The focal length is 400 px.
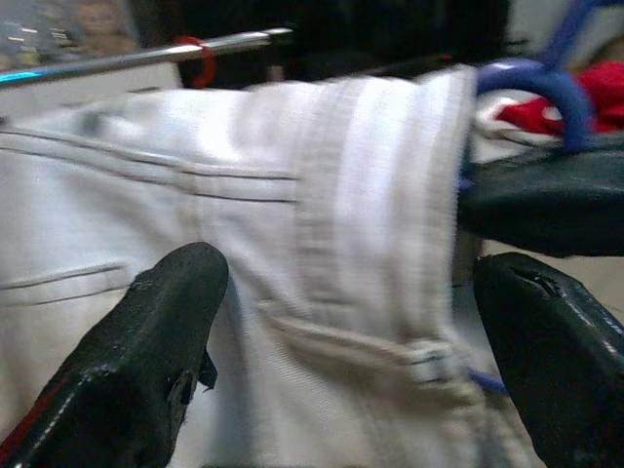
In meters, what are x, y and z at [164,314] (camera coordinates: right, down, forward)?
(-0.026, 0.014, 0.068)

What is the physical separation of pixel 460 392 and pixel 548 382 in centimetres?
2.3

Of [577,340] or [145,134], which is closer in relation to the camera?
[577,340]

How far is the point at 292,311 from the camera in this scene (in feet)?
0.333

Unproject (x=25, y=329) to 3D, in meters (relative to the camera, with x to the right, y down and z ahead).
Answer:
(-0.091, 0.030, 0.124)

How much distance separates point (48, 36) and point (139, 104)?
1031mm

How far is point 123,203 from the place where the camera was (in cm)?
11.9

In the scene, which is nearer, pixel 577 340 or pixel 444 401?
pixel 577 340

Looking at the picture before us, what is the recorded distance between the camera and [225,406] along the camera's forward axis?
11.6 centimetres

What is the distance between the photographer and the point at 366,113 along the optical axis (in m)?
0.099

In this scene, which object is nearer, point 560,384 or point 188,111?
point 560,384

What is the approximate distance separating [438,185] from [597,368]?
0.044 m

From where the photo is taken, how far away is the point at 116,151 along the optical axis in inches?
4.76

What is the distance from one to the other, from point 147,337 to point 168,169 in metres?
0.066

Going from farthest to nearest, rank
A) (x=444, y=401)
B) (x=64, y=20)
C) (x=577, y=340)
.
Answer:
(x=64, y=20), (x=444, y=401), (x=577, y=340)

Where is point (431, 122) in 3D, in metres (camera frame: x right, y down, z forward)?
(0.027, -0.027, 0.093)

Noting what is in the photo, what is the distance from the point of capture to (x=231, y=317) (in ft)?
0.359

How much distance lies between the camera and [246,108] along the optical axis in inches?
4.62

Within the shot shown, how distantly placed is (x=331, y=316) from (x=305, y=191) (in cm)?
3.1

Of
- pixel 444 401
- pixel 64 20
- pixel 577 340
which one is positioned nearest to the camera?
pixel 577 340

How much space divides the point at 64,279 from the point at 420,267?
106 millimetres

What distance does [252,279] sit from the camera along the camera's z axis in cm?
10.5

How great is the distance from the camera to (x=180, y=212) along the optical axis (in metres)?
0.115
